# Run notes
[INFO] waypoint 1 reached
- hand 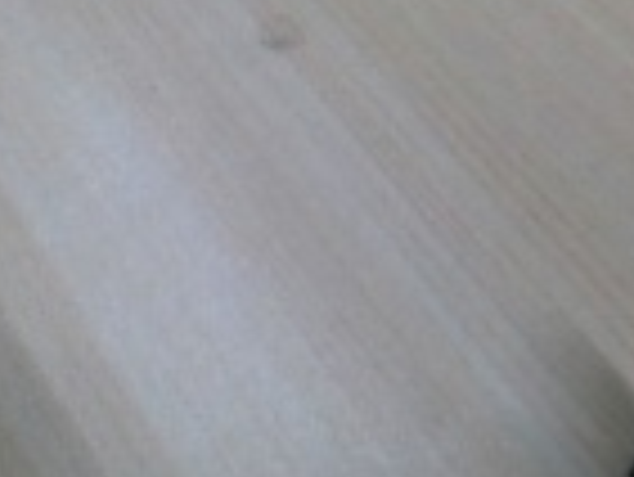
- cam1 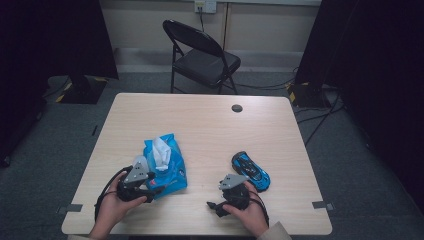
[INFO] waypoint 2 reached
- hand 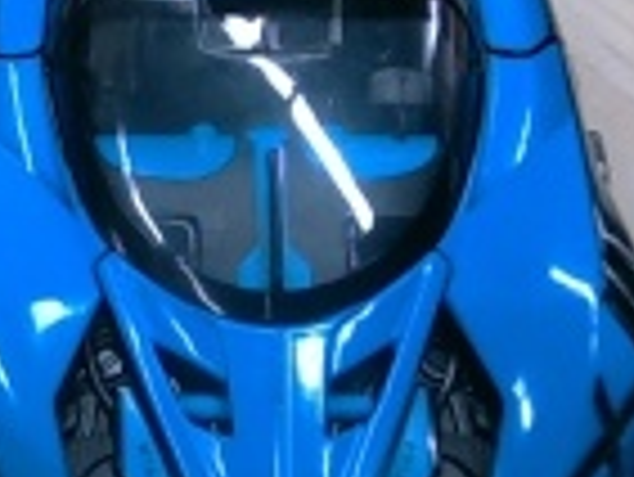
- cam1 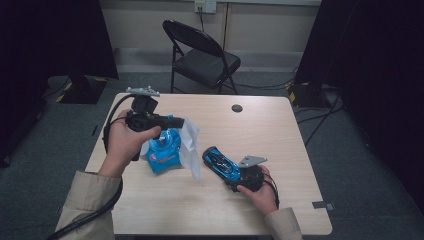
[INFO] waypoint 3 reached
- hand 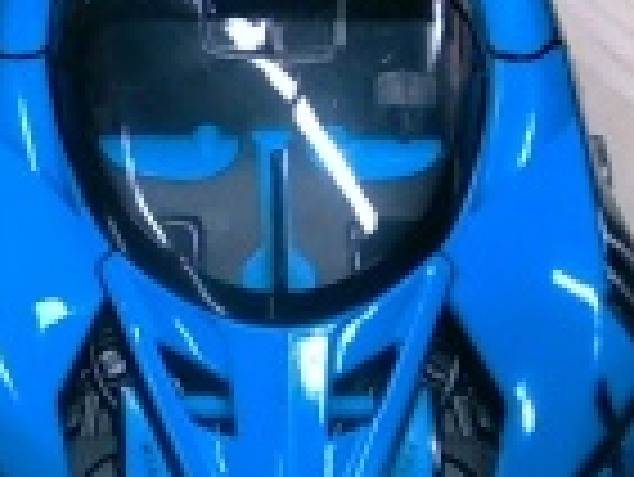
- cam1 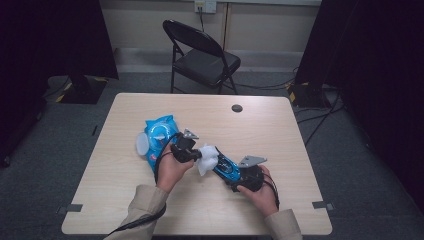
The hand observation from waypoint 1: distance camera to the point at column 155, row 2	5 inches
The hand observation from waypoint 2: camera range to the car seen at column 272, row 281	3 inches
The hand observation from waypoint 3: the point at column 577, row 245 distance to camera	3 inches
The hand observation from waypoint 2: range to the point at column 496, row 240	4 inches
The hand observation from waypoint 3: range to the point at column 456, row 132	3 inches
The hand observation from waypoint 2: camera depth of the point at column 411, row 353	3 inches
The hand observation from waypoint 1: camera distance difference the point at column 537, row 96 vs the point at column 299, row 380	1 inch
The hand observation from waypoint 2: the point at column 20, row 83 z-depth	4 inches
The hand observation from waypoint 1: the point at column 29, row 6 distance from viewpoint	5 inches
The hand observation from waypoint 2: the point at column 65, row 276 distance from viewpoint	3 inches
